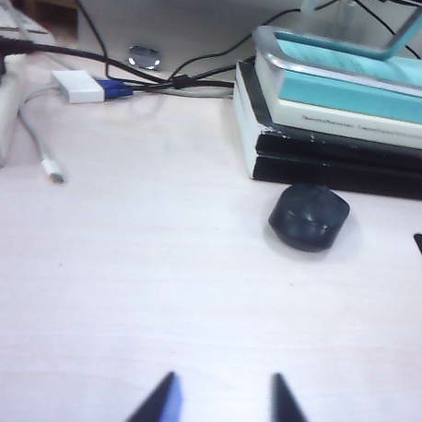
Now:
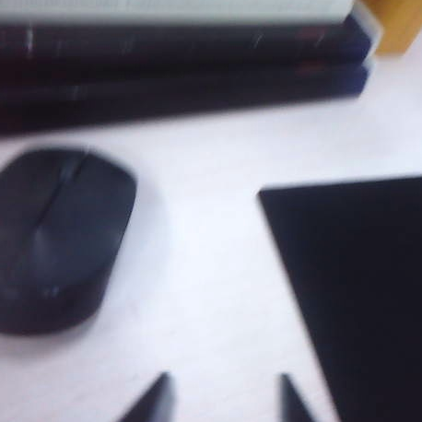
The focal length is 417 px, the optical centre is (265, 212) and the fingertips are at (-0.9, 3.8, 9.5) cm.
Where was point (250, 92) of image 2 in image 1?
[413, 186]
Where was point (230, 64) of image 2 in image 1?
[404, 166]
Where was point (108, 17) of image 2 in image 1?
[346, 134]
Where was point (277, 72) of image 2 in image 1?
out of view
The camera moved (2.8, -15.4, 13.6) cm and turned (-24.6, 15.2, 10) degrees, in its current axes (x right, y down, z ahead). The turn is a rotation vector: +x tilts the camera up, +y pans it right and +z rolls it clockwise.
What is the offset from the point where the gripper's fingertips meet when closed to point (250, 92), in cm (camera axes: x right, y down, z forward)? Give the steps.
In image 1: (413, 186)
Lens distortion: small
With the camera's turn undone = (413, 186) rotated by (24.6, -15.2, -10) degrees = (284, -23)
Parallax in y = -23 - 92 = -115 px
Pixels from centre = -23 - 212 = -235 px
Depth = (focal length × move down - pixels from centre × move ahead) / parallax = (417 × (-15.4) - (-235) × 13.6) / (-115) = (-6421.8 - (-3196)) / (-115) = -3225.8 / (-115) = 28.1 cm
Right of the camera = (x - centre x) × depth / focal length = (250 - 265) × 28.1 / 417 = -1.0 cm
Down from the camera = (y - centre y) × depth / focal length = (92 - 212) × 28.1 / 417 = -8.1 cm
From the fingertips = (right, down, depth) - fingertips = (-1.0, -8.1, 28.1) - (-0.9, 3.8, 9.5) = (-0.1, -11.9, 18.6) cm
Between the fingers? no
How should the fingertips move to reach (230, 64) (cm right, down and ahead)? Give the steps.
In image 1: (404, 166)
Lens distortion: small
With the camera's turn undone = (404, 166) rotated by (24.6, -15.2, -10) degrees = (272, -47)
Parallax in y = -47 - 64 = -111 px
Pixels from centre = -47 - 212 = -259 px
Depth = (focal length × move down - pixels from centre × move ahead) / parallax = (417 × (-15.4) - (-259) × 13.6) / (-111) = (-6421.8 - (-3522.4)) / (-111) = -2899.4 / (-111) = 26.1 cm
Right of the camera = (x - centre x) × depth / focal length = (230 - 265) × 26.1 / 417 = -2.2 cm
Down from the camera = (y - centre y) × depth / focal length = (64 - 212) × 26.1 / 417 = -9.3 cm
From the fingertips = (right, down, depth) - fingertips = (-2.2, -9.3, 26.1) - (-0.9, 3.8, 9.5) = (-1.3, -13.1, 16.6) cm
Between the fingers? no
